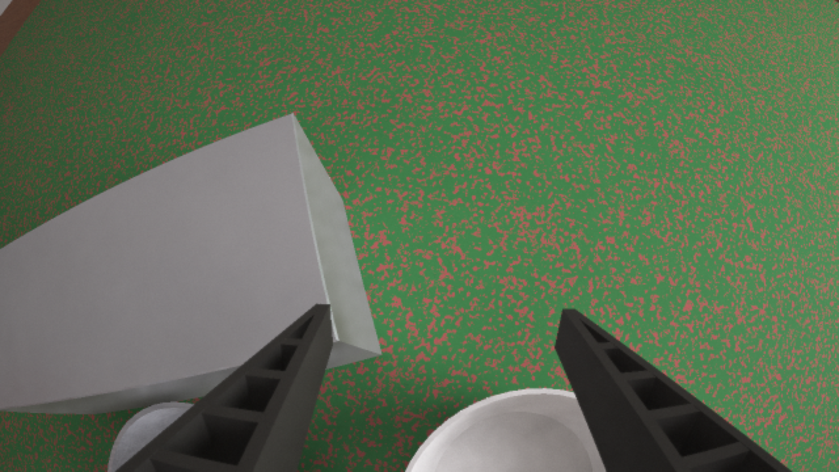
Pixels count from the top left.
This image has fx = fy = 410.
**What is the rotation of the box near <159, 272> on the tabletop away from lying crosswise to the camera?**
about 16 deg

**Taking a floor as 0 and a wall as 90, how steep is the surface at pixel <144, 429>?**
about 77 deg

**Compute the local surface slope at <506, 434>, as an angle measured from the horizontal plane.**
about 0 deg

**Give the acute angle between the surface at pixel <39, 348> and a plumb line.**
about 90 deg

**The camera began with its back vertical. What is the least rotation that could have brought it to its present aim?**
about 70 deg

